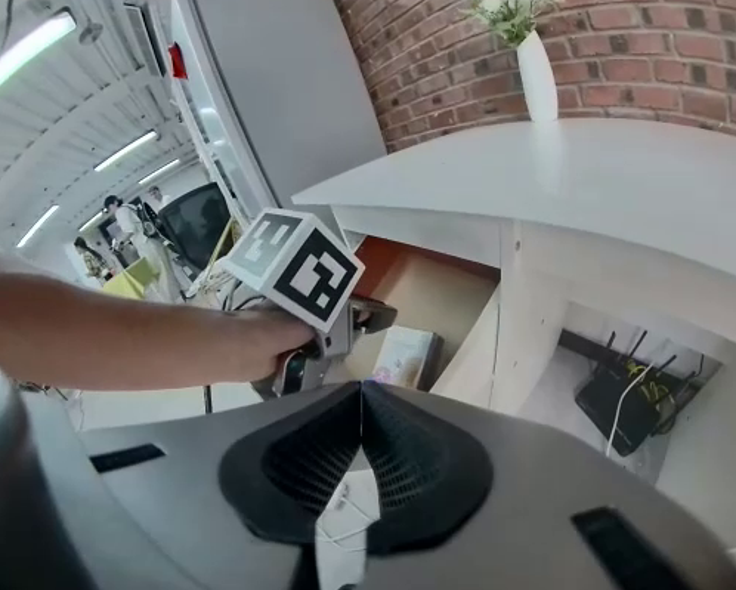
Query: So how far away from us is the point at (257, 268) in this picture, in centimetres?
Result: 14.2 cm
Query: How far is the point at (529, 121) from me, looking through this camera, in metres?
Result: 0.401 m
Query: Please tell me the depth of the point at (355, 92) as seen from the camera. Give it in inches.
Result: 25.1 in
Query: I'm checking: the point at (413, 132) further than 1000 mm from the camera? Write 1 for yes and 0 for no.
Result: 0
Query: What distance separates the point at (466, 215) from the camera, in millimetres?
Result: 181 mm
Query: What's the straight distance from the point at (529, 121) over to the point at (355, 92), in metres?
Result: 0.594 m
